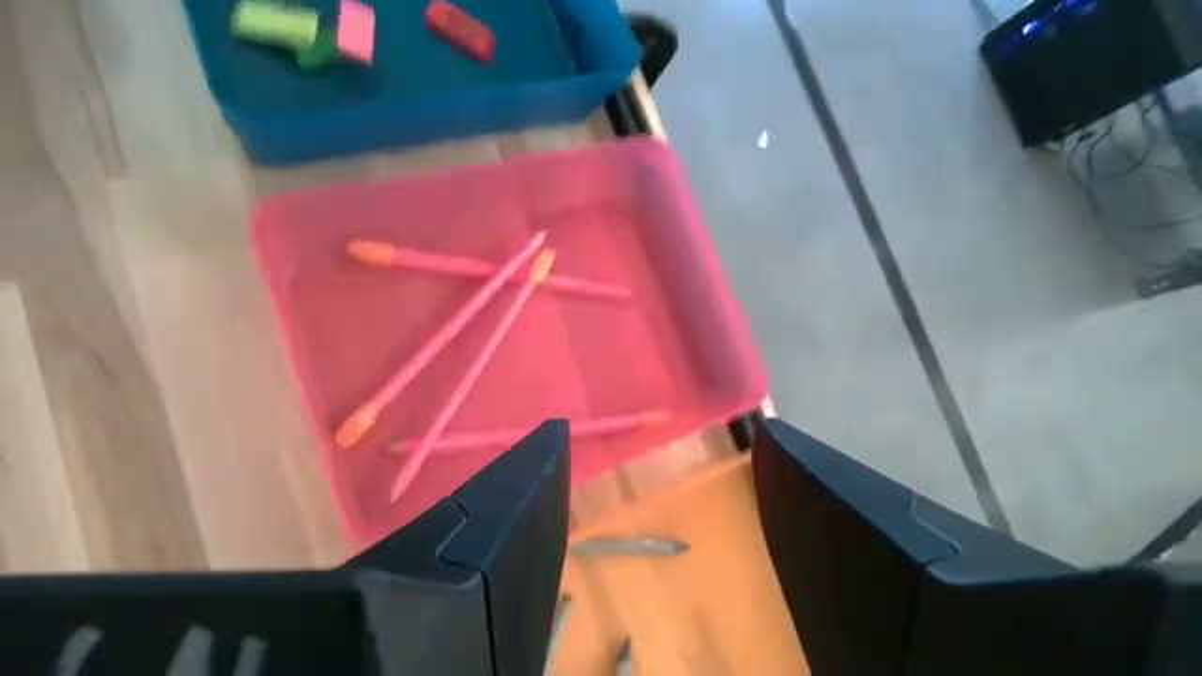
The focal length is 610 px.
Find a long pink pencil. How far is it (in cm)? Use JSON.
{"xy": [357, 423], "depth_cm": 33.9}
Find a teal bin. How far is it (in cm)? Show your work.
Location: (536, 87)
Endpoints: (209, 82), (624, 82)
Apparent span = 624 - 209 = 415 px
Actual span: about 25.5 cm
Distance = focal length * actual span / apparent span = 610 * 25.5 / 415 = 37.5 cm
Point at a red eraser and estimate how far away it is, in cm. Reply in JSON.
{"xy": [464, 30], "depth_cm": 42.6}
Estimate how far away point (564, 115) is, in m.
0.436
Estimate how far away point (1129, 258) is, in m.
2.384
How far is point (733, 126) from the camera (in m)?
1.710
